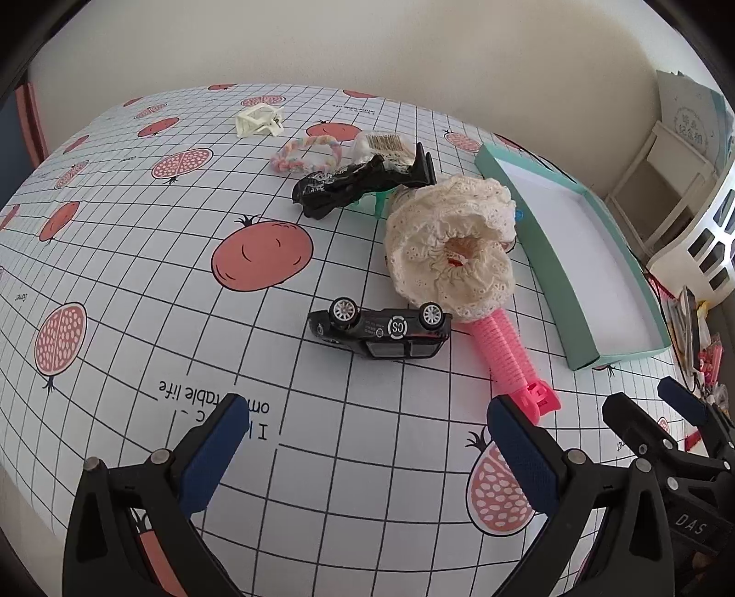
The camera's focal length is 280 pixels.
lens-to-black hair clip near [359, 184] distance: 17.1 centimeters.
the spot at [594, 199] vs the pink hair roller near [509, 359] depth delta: 17.0 centimeters.
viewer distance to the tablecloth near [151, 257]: 15.9 centimeters.
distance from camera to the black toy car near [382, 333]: 13.2 centimeters.
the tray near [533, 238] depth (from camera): 22.2 centimeters.
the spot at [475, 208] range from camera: 13.1 centimeters.
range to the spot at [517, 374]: 14.1 centimeters.
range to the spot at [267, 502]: 10.7 centimeters.
